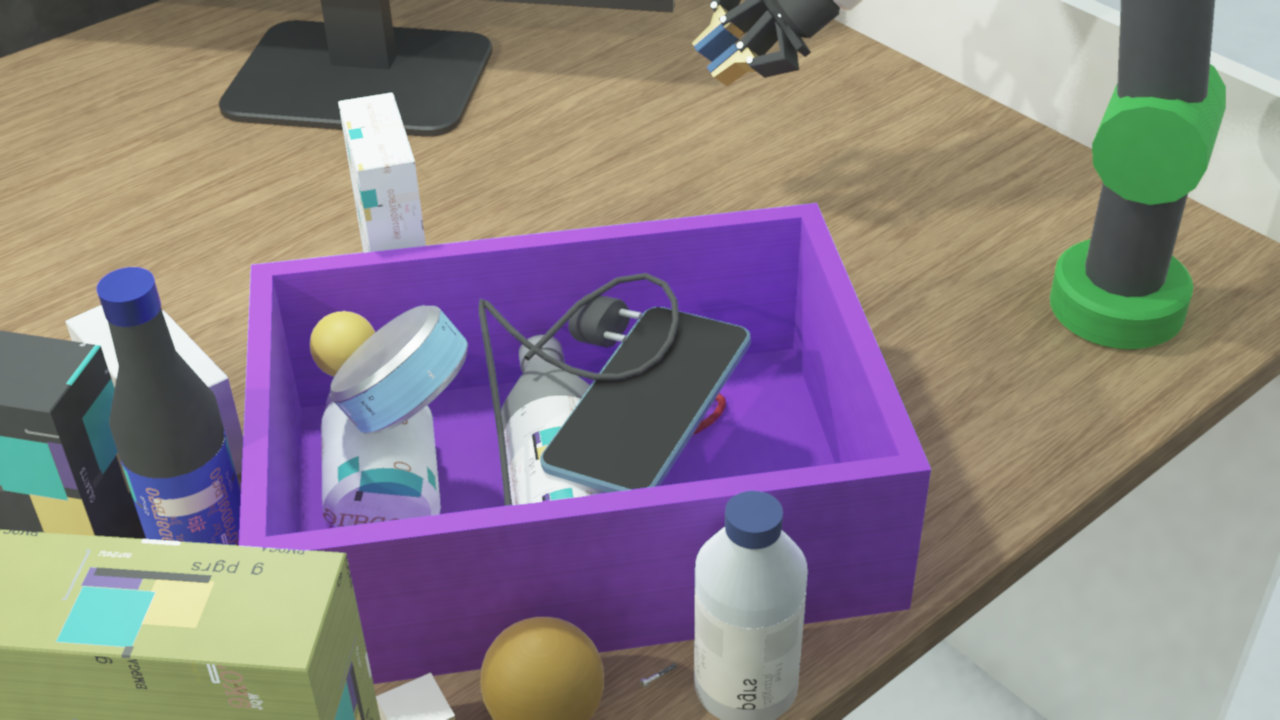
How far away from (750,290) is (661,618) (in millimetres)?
271

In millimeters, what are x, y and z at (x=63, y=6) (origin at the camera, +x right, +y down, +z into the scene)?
(-548, -336, 1482)

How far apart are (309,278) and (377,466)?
15.2 centimetres

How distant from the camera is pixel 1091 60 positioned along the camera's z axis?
128.0 centimetres

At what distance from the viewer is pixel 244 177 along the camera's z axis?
4.296ft

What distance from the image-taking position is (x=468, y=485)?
1.028 metres

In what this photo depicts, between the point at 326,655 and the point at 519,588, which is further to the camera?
the point at 519,588

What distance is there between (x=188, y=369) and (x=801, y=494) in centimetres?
34.9

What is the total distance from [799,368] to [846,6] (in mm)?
265

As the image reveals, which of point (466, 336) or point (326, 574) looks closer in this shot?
point (326, 574)

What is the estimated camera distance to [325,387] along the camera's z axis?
1080mm

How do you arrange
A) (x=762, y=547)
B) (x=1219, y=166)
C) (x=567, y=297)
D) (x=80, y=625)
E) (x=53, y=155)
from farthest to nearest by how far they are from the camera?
(x=53, y=155), (x=1219, y=166), (x=567, y=297), (x=762, y=547), (x=80, y=625)

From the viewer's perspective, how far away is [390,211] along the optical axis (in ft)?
3.342

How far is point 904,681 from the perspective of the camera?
1.777 m

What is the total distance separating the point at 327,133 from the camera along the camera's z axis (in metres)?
1.359

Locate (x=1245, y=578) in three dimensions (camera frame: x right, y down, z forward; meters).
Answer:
(0.546, 0.197, 1.406)

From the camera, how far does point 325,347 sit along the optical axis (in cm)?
98.3
